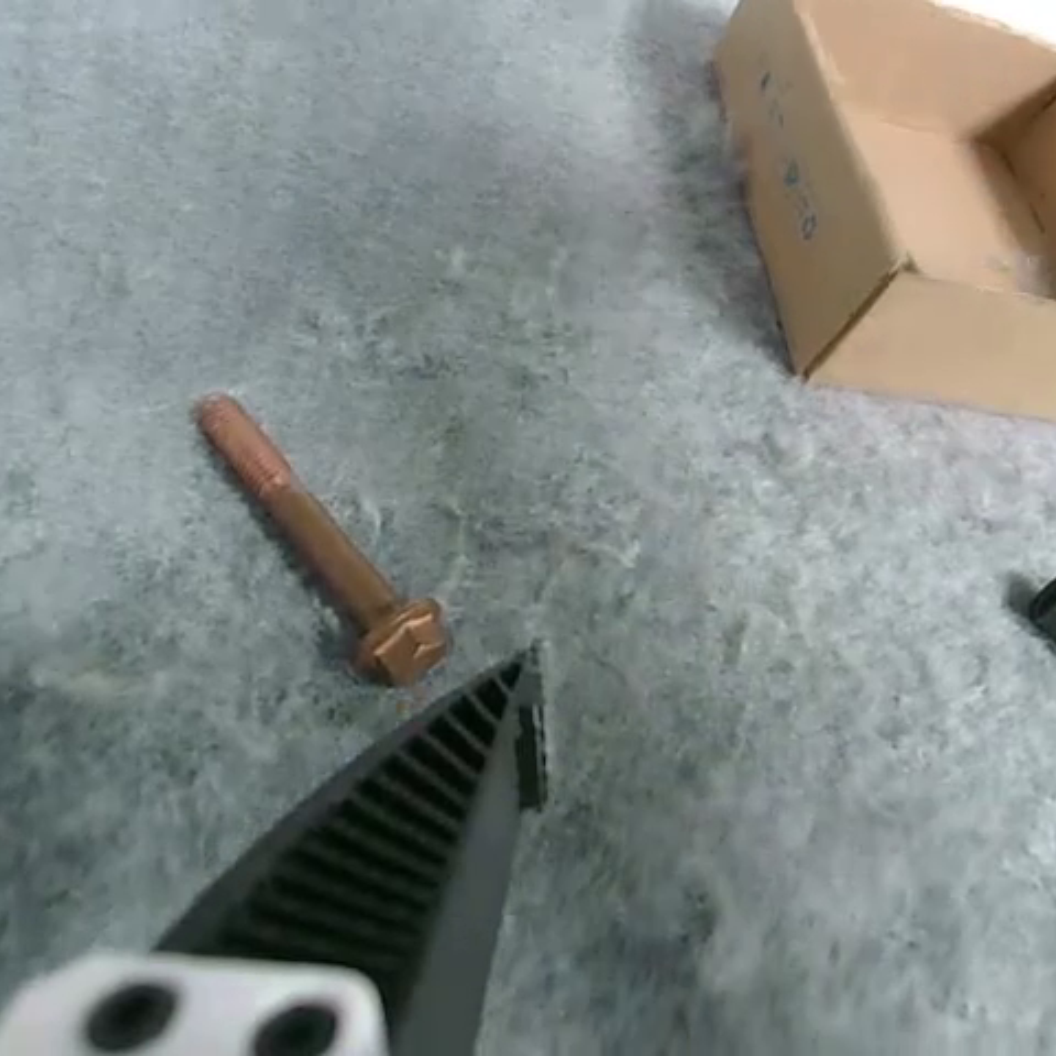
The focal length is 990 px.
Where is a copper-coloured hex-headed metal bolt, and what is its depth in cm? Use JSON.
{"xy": [403, 643], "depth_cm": 19.2}
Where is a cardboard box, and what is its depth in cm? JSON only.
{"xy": [982, 240], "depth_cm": 37.8}
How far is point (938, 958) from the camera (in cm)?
21.6
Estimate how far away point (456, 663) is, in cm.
20.8
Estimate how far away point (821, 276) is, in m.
0.289
